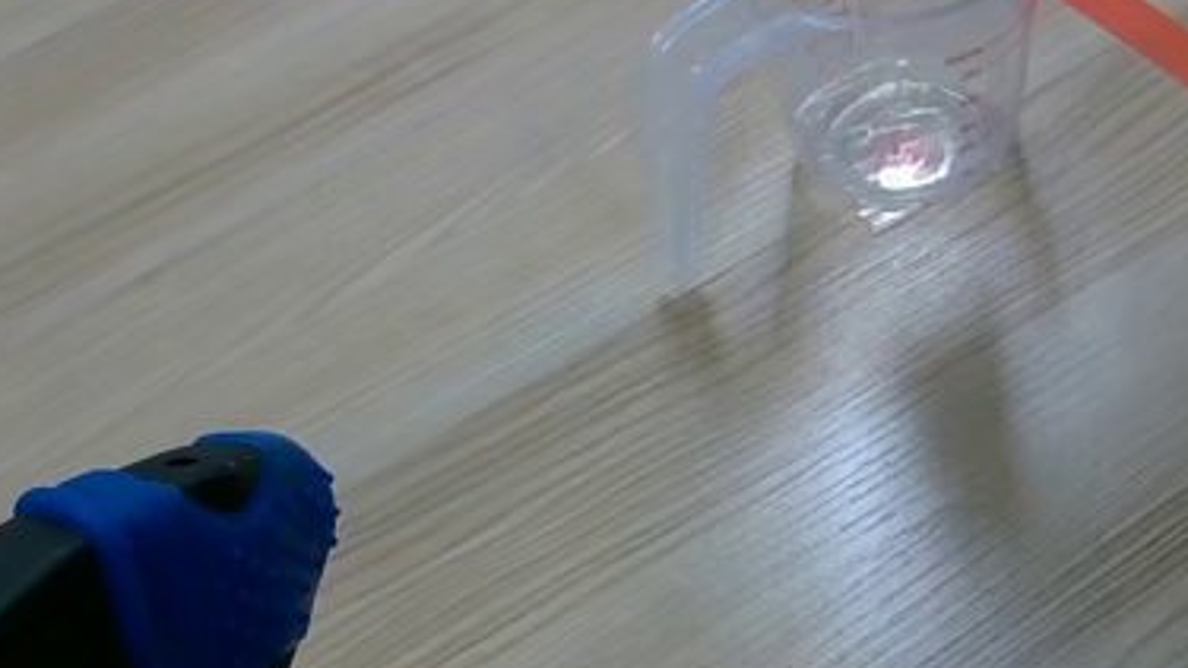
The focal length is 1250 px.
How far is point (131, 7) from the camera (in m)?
0.556
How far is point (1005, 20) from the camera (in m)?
0.340
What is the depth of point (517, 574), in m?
0.349
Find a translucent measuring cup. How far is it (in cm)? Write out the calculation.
Pixel: (891, 30)
Endpoints: (646, 76), (1028, 40)
Apparent span = sqrt((1028 - 646)^2 + (76 - 40)^2) = 384 px
Actual span: about 10.9 cm
Depth = focal length * actual span / apparent span = 1250 * 10.9 / 384 = 35.5 cm
